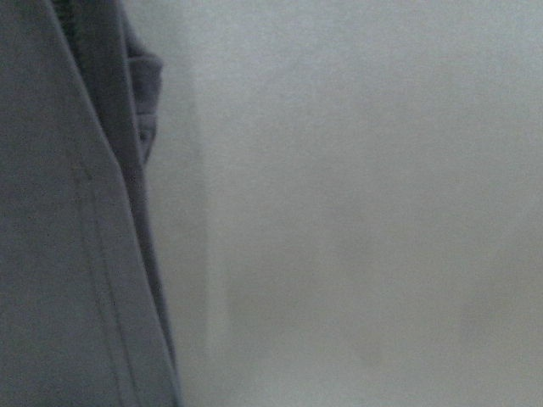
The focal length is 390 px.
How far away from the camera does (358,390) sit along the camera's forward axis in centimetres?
16.0

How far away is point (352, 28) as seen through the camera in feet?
0.493

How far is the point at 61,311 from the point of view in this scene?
0.433 ft

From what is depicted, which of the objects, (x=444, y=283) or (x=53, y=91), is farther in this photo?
(x=444, y=283)

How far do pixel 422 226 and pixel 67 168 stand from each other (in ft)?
0.441

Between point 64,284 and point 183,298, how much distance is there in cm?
4.0

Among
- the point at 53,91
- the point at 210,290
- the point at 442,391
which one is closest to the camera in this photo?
the point at 53,91

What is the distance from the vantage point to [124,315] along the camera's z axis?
133mm

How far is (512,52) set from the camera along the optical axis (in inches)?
6.46

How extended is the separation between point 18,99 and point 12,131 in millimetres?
10

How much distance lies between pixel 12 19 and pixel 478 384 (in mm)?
226

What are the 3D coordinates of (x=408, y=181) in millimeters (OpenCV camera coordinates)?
(55, -8, 159)

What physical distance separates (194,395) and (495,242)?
0.138 metres

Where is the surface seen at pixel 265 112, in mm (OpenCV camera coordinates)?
(-3, -33, 146)

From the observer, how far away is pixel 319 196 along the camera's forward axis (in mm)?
152

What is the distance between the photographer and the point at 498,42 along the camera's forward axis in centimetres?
16.3

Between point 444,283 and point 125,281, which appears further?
point 444,283

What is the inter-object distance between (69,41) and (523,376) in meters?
0.226

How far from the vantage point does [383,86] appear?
15.4 centimetres

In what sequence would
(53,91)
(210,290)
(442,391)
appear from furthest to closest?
(442,391) > (210,290) > (53,91)

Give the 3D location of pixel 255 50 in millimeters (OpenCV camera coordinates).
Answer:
(-6, -56, 144)

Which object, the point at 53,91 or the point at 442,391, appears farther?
the point at 442,391

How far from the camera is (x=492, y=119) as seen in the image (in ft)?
0.539
